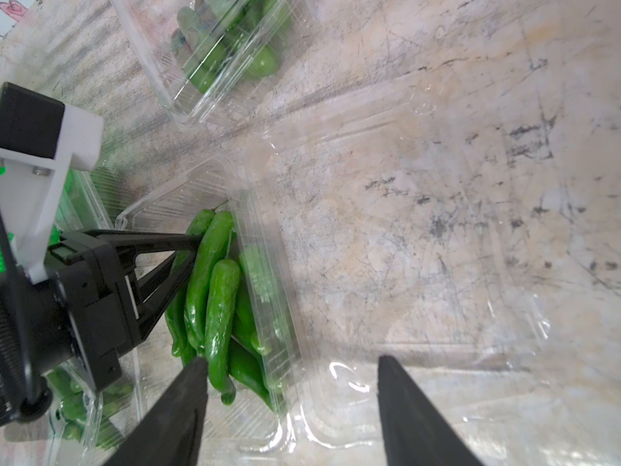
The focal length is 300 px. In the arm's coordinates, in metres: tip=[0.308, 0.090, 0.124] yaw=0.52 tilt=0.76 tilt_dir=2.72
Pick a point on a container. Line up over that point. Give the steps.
Container: pixel (211, 13)
Where the gripper would land: (380, 313)
Offset right in the picture ≈ -0.115 m
Offset up in the picture ≈ 0.212 m
Picture right, in the arm's axes = (cos(yaw), sin(yaw)) = (cos(0.52), sin(0.52)) = (0.868, 0.497)
Picture up, in the arm's axes = (-sin(yaw), cos(yaw)) = (-0.497, 0.868)
Move = offset right × picture right + offset up × picture up = -0.115 × (0.868, 0.497) + 0.212 × (-0.497, 0.868) = (-0.205, 0.127) m
New position = tip + move = (0.308, 0.090) + (-0.205, 0.127) = (0.103, 0.217) m
Distance to move = √((-0.205)² + 0.127²) = 0.241 m
Lined up before the move (within 0.02 m)? 0.241 ≥ 0.02, so no
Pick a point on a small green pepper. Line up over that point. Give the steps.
Small green pepper: pixel (226, 270)
Where the gripper would land: (380, 313)
Offset right in the picture ≈ -0.095 m
Offset up in the picture ≈ 0.025 m
Picture right, in the arm's axes = (cos(yaw), sin(yaw)) = (cos(0.52), sin(0.52)) = (0.868, 0.497)
Picture up, in the arm's axes = (-sin(yaw), cos(yaw)) = (-0.497, 0.868)
Move = offset right × picture right + offset up × picture up = -0.095 × (0.868, 0.497) + 0.025 × (-0.497, 0.868) = (-0.095, -0.026) m
New position = tip + move = (0.308, 0.090) + (-0.095, -0.026) = (0.213, 0.064) m
Distance to move = √((-0.095)² + (-0.026)²) = 0.098 m
Lined up before the move (within 0.02 m)? 0.098 ≥ 0.02, so no
